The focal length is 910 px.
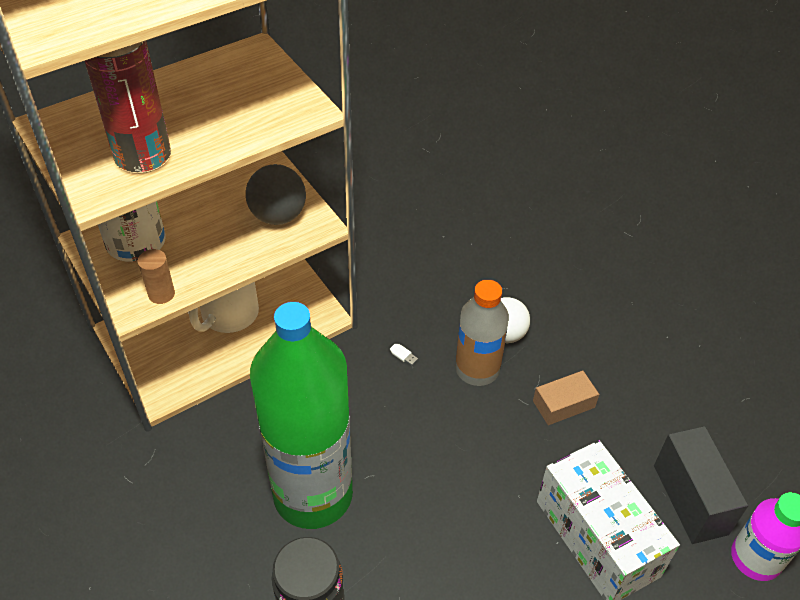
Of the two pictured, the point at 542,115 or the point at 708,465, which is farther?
the point at 542,115

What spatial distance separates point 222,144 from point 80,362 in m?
0.397

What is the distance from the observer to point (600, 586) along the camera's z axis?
0.932m

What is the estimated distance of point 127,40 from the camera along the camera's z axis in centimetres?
70.9

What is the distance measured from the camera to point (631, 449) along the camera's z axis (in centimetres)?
105.0

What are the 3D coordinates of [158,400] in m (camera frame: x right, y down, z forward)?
(-0.283, 0.118, 1.071)

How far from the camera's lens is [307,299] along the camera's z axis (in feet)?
3.848

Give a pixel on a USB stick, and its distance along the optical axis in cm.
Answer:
(403, 354), 112.2 cm

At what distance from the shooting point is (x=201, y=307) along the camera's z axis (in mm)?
1120

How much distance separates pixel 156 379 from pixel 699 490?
2.050ft

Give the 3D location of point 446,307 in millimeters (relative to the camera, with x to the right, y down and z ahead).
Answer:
(60, 10, 1180)

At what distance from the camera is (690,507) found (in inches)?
37.92

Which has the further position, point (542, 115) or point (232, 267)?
point (542, 115)

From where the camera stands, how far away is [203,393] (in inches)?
42.46

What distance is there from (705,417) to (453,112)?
0.623 meters

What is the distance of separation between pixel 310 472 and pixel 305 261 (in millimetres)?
396

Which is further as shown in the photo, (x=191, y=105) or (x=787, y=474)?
(x=787, y=474)

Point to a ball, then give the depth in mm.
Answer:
(275, 194), 981 mm

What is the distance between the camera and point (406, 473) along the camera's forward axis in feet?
3.364
